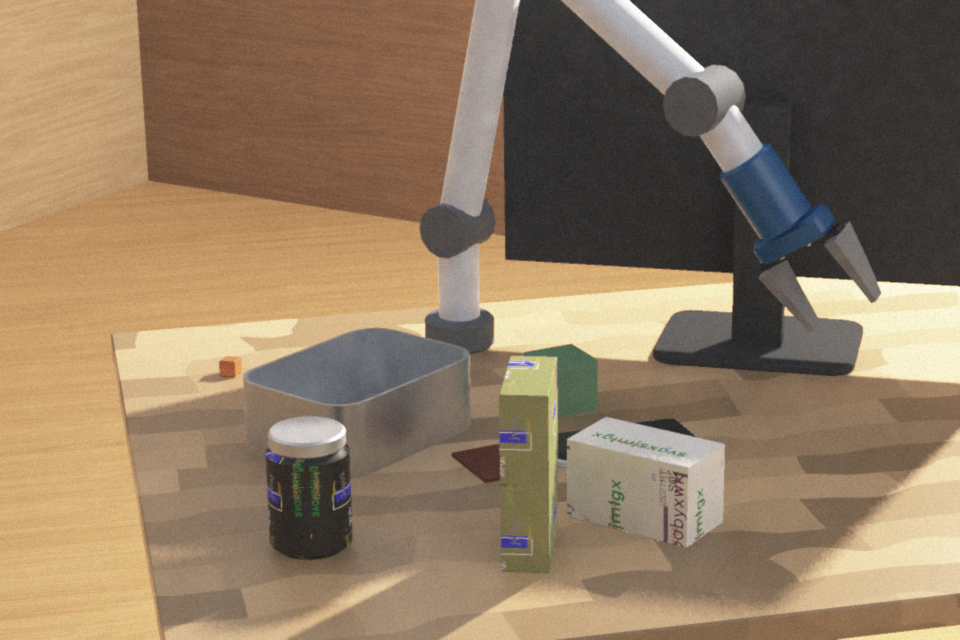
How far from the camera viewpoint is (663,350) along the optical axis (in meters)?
2.333

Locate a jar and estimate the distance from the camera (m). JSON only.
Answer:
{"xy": [309, 488], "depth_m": 1.825}

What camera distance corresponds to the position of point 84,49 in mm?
5575

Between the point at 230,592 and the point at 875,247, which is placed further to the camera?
the point at 875,247

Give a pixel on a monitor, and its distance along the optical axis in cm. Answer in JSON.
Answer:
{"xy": [664, 192], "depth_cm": 234.1}

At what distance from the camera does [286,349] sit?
2.385 m

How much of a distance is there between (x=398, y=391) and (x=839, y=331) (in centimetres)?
59.3

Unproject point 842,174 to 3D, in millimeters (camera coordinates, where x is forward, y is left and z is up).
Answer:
(2285, -390, 157)

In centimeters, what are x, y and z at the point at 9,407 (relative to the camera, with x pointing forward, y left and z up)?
(420.1, 93.1, -17.3)

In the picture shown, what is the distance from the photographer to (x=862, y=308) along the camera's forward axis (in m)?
2.494

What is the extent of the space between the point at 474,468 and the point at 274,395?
0.205 m

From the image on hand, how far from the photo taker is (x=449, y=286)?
2349 mm

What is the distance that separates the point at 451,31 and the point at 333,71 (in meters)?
0.385

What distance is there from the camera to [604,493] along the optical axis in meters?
1.900

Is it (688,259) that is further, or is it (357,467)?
(688,259)

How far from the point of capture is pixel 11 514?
369.8cm

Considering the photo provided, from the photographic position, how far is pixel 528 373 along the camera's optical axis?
182.0 centimetres

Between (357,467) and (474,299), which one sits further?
(474,299)

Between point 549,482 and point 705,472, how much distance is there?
15.6 centimetres
